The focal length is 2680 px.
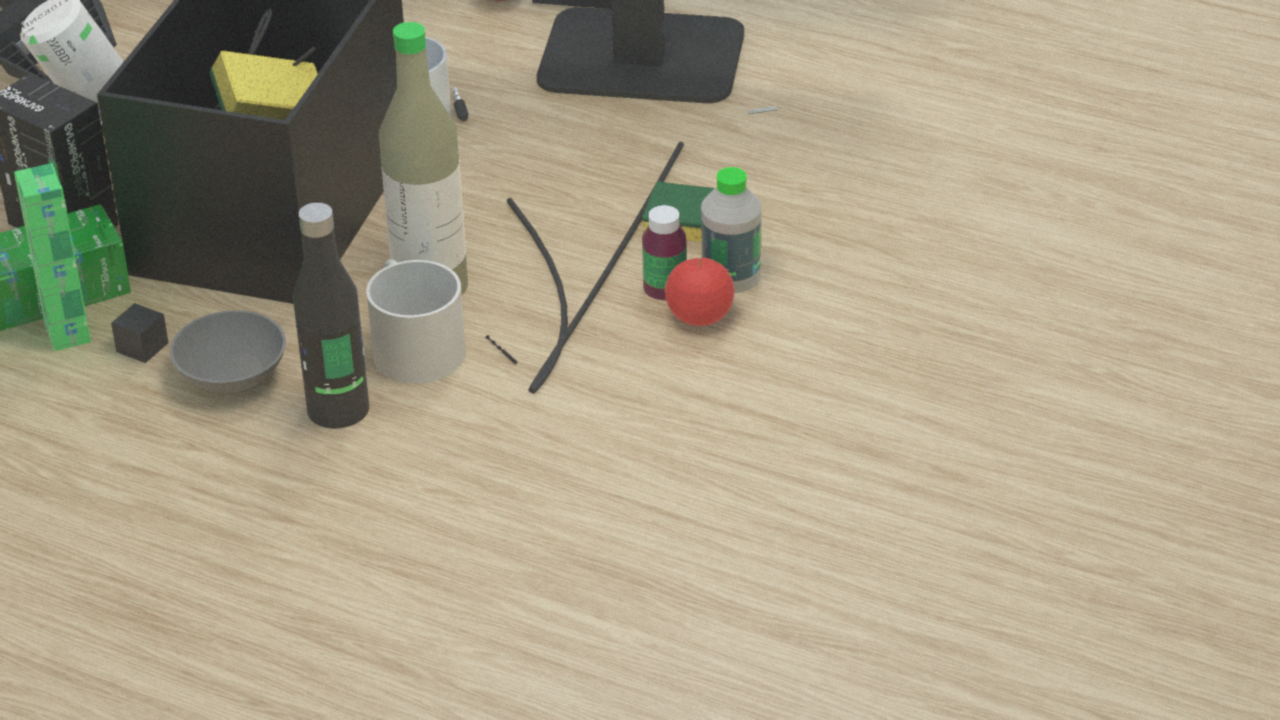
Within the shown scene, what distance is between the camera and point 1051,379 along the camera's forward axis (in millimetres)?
2578

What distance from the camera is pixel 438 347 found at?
257.1cm

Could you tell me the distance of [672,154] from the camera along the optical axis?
113.12 inches

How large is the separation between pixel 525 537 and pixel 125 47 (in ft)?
3.170

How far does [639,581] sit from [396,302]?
434mm

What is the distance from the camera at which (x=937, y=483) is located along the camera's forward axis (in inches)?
97.02

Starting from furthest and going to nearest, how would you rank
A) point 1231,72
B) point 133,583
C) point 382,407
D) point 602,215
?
point 1231,72 > point 602,215 > point 382,407 > point 133,583

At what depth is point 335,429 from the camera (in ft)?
8.332

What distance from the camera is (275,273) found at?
2.673 m

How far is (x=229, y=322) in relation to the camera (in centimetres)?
262.9

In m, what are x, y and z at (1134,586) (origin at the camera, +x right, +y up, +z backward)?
(0.434, -0.199, -2.354)

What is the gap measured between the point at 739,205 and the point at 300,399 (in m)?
0.469

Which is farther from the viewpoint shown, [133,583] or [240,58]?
[240,58]

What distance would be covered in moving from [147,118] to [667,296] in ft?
1.751

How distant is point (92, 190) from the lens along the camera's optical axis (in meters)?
2.748

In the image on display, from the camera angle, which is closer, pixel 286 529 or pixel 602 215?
pixel 286 529

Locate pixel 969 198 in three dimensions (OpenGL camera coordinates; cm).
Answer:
(34.6, 16.9, -281.1)
